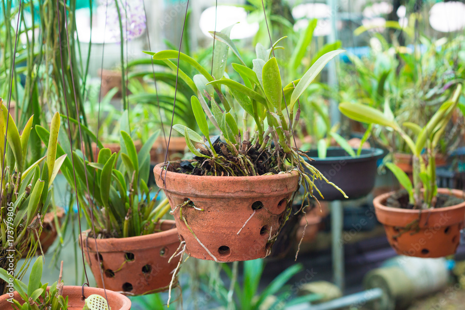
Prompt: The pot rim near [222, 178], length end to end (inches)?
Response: 7.8 inches

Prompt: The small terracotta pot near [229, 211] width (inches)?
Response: 6.6 inches

